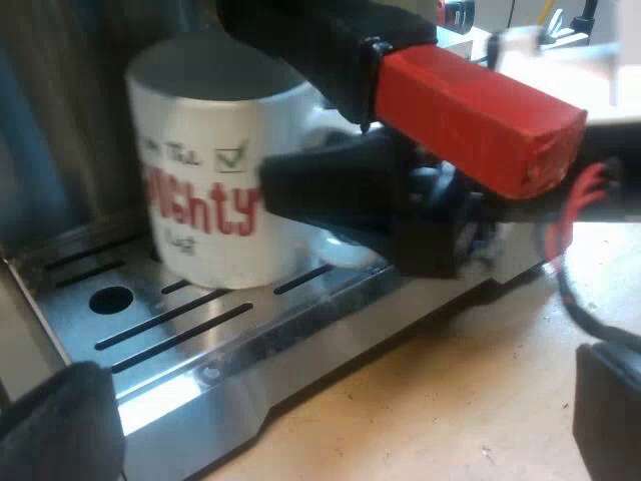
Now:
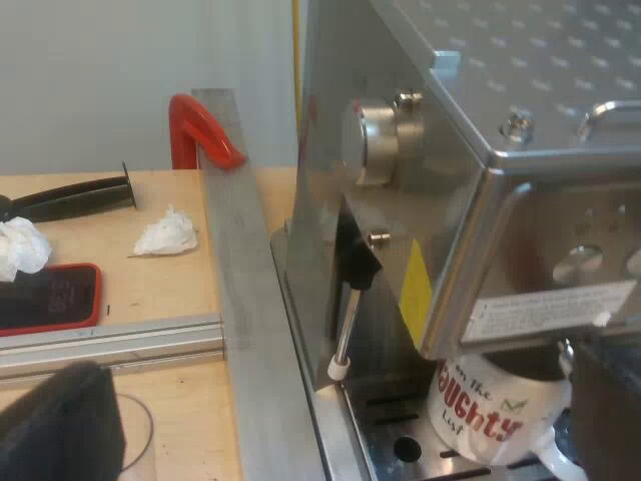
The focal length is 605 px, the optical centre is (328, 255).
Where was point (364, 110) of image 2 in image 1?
out of view
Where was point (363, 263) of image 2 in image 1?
out of view
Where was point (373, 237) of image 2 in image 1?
out of view
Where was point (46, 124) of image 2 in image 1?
out of view
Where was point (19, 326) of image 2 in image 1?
out of view
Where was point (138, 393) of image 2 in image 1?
out of view
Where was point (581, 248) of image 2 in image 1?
out of view
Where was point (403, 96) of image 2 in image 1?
out of view
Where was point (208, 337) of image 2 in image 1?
out of view
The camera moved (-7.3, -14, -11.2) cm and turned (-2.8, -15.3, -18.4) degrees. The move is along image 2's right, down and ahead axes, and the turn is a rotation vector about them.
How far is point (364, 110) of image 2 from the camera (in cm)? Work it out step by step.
Same point in image 1: out of view, so can't triangulate
Estimated depth ≈ 25.4 cm
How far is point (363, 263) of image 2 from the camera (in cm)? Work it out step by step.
Same point in image 1: out of view, so can't triangulate
Estimated depth ≈ 34.2 cm
